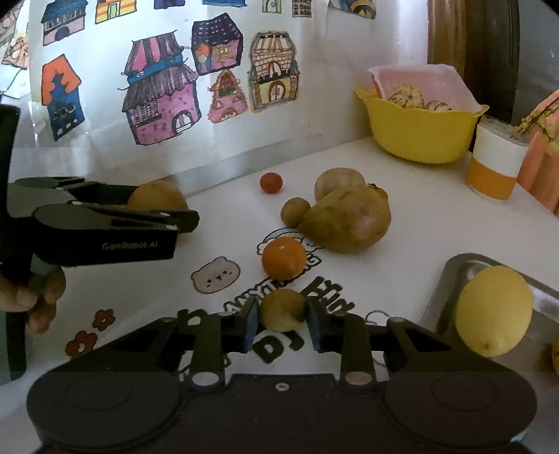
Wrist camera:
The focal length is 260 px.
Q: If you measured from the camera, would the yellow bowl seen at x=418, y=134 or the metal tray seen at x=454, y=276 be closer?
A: The metal tray.
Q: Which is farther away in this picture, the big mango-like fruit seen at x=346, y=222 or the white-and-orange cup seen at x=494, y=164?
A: The white-and-orange cup.
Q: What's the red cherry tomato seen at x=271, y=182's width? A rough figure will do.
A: 3 centimetres.
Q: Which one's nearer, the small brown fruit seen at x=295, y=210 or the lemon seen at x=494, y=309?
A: The lemon.
